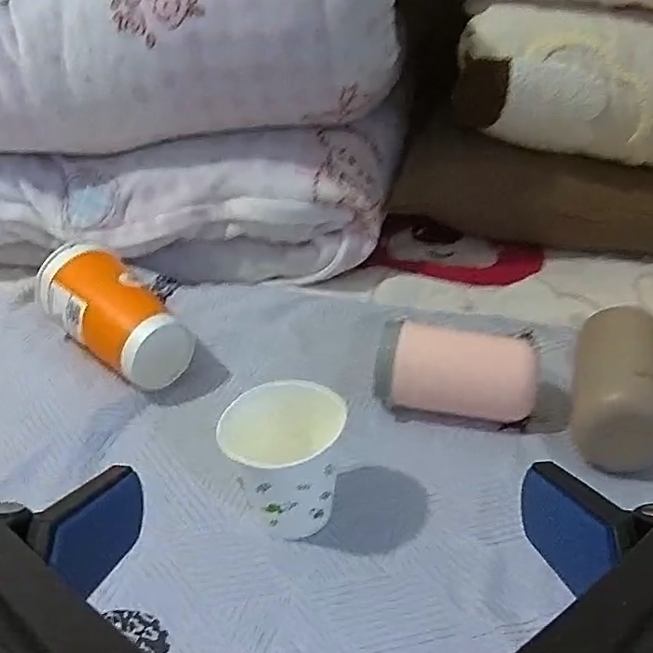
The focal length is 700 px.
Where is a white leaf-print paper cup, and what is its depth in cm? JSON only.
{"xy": [280, 430], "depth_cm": 39.3}
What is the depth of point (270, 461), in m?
0.384
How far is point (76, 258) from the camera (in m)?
0.542
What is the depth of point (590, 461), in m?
0.441
